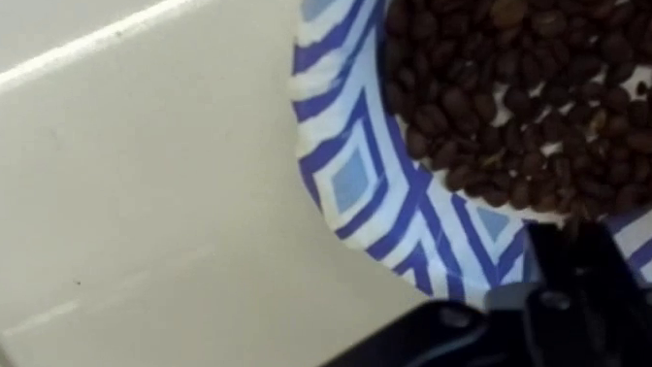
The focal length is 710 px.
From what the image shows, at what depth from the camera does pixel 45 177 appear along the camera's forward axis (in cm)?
21.7

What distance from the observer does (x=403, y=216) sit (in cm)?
19.3

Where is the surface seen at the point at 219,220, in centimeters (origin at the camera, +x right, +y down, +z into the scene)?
(-3.2, 1.2, 22.5)

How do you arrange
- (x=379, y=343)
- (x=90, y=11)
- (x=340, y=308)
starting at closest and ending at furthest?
1. (x=379, y=343)
2. (x=90, y=11)
3. (x=340, y=308)

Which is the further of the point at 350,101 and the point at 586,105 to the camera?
the point at 586,105

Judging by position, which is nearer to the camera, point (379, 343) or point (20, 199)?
point (379, 343)

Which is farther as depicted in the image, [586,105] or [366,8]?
[586,105]

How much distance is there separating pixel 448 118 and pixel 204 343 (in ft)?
0.376

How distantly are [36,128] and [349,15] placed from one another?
0.329ft

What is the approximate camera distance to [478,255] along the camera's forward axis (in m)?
0.203

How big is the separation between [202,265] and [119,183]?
3.6cm

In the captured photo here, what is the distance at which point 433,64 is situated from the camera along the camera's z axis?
19.3 cm

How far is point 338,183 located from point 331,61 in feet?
0.100

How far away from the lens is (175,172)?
21.7cm

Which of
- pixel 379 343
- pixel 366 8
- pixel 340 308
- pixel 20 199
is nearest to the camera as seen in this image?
pixel 379 343

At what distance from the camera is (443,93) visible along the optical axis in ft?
0.645

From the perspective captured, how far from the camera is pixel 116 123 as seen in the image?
0.209 meters

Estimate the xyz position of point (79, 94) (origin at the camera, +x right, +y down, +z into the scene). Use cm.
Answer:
(-6.6, -2.4, 20.6)

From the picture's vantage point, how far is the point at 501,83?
0.652 feet

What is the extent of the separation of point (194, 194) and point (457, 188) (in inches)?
3.09

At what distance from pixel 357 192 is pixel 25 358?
0.137 metres

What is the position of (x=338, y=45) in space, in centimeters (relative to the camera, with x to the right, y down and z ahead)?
(0.3, -3.1, 16.3)

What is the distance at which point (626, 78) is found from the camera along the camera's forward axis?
19.6cm
